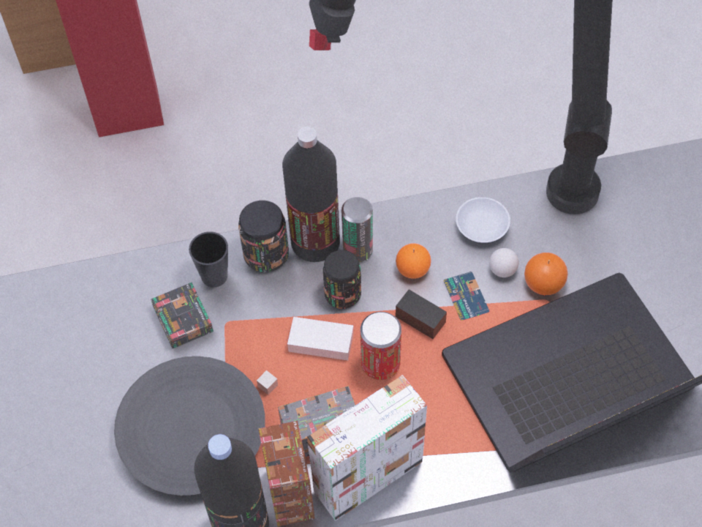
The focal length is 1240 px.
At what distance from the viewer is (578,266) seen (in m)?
2.17

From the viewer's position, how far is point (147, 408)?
202.9 cm

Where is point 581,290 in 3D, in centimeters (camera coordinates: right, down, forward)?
(39.6, 4.6, 212.6)

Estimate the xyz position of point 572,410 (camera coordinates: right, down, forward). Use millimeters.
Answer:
(360, 238, 2010)

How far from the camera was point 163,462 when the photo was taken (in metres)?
1.98

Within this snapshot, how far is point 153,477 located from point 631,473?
4.376 ft

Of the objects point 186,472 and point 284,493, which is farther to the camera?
point 186,472

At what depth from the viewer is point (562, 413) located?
6.582 ft

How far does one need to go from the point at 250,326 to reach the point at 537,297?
0.50 meters

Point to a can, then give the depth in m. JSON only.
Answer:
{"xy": [357, 228], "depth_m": 2.080}

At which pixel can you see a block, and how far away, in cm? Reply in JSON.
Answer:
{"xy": [420, 314], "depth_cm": 207.8}

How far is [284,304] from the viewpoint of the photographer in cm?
213.8

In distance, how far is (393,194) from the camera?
3291mm

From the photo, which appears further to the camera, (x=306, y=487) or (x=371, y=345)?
(x=371, y=345)

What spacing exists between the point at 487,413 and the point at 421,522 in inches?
34.68

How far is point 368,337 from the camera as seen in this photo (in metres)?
1.96

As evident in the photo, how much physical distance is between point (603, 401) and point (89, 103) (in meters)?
1.79

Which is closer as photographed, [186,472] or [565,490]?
[186,472]

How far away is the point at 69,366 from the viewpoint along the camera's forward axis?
2083 mm
